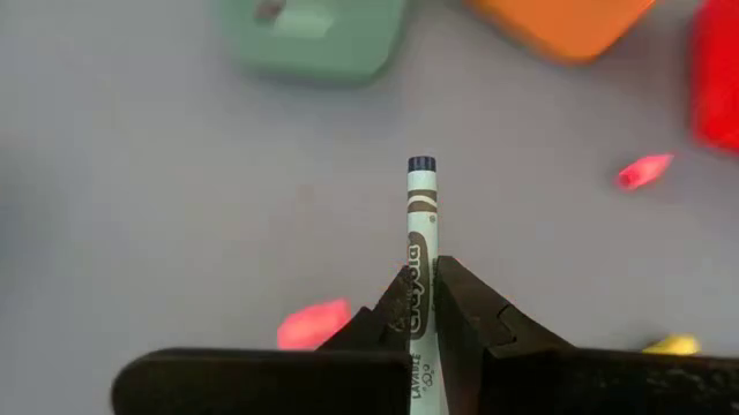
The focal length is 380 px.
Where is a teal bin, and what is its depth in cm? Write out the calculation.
Location: (325, 39)
Edges: (226, 40), (397, 40)
Apparent size = 397 - 226 = 171 px
True size ≈ 8.4 cm
Distance from the camera = focal length · true size / apparent size = 380 · 8.4 / 171 = 18.7 cm
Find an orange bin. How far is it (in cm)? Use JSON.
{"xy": [570, 29], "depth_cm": 20.2}
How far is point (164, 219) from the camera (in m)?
0.158
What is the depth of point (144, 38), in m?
0.206
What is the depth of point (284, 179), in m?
0.171
